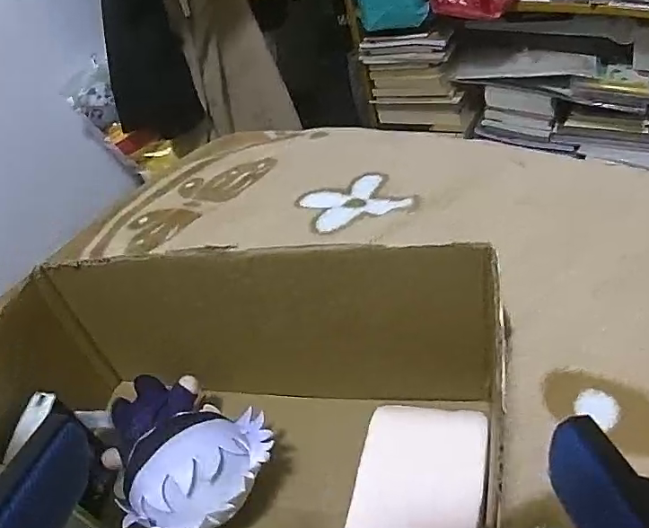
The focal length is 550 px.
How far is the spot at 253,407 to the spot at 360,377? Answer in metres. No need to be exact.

0.07

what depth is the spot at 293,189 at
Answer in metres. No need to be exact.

0.53

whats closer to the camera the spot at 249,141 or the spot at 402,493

spot at 402,493

